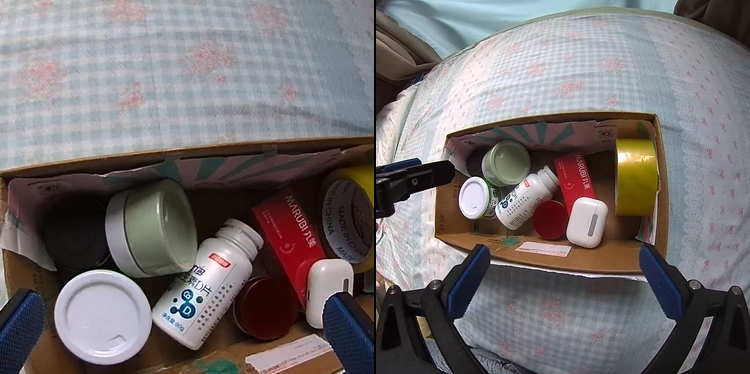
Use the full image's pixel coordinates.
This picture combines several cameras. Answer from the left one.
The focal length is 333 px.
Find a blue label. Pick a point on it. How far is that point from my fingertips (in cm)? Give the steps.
Where the fingertips would meet: pixel (185, 285), depth ~ 13.1 cm
Blue label: pixel (207, 284), depth ~ 24.1 cm
Ahead = object depth - fingertip depth = 24.1 - 13.1 = 11.0 cm
Right of the fingertips ~ 1.6 cm
Down from the fingertips ~ 2.9 cm
Straight-line distance = sqrt(ahead**2 + right**2 + down**2) = sqrt(11.0**2 + 1.6**2 + 2.9**2) = 11.5 cm
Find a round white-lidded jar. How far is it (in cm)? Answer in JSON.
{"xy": [102, 318], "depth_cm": 21.5}
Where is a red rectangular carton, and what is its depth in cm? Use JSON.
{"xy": [285, 233], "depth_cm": 26.7}
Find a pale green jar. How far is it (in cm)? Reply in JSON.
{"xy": [150, 228], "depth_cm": 21.5}
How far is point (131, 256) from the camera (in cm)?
22.1
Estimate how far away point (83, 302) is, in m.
0.214
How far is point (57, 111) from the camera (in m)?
0.286
